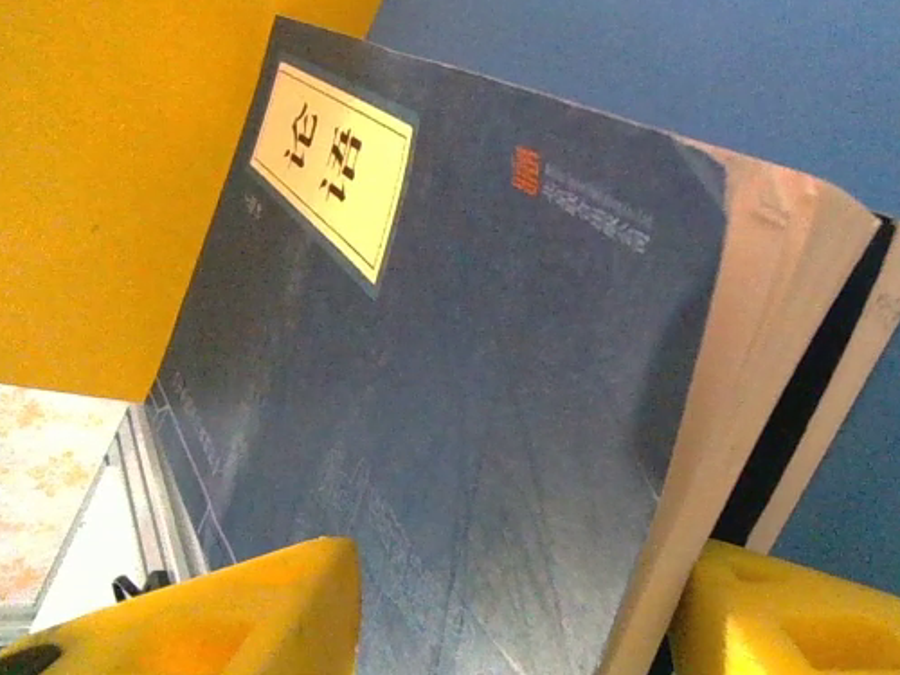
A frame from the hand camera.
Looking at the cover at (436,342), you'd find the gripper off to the right in this shot.
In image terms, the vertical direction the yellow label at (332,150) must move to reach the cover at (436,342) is down.
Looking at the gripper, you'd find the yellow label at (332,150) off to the left in this shot.
